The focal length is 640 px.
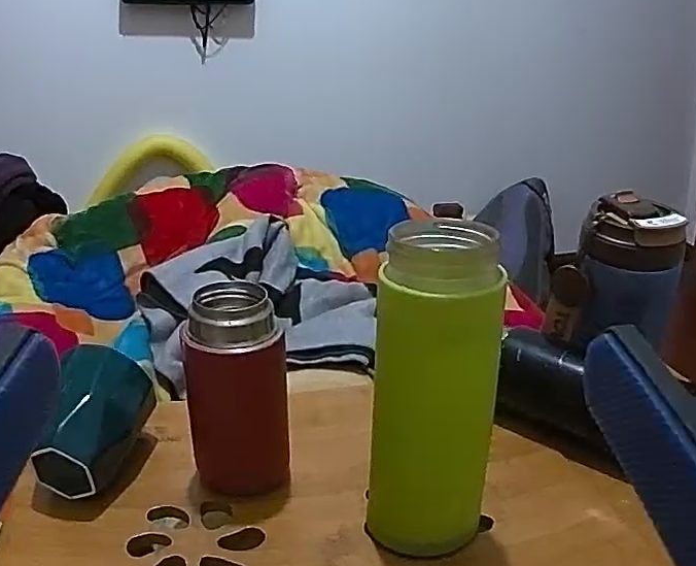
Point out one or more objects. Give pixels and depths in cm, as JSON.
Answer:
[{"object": "red cup", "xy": [237, 394], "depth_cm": 35.1}, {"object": "dark green faceted cup", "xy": [97, 430], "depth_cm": 35.8}, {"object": "lime-green cup", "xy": [435, 394], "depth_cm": 29.5}, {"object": "colourful quilt", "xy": [176, 225], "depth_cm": 97.4}]

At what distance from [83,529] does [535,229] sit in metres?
1.92

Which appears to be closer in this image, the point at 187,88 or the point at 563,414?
the point at 563,414

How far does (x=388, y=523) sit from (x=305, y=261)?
0.72 m

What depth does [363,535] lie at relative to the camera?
355 mm

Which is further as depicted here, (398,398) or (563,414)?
(563,414)

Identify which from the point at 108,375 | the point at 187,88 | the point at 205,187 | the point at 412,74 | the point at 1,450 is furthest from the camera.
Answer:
the point at 412,74

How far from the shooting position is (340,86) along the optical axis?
1.99 metres

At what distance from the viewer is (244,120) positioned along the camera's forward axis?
6.437 ft

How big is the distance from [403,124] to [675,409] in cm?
208.3

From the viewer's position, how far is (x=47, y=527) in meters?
0.33

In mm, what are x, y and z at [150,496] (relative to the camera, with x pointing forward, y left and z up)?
(374, 121, -140)

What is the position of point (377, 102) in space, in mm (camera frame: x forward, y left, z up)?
(2042, -100, 596)

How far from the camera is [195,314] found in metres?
0.35

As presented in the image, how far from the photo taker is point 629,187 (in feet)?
7.99

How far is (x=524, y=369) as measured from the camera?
1.434ft

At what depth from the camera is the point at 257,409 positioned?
361 mm

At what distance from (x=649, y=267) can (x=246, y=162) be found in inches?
68.54
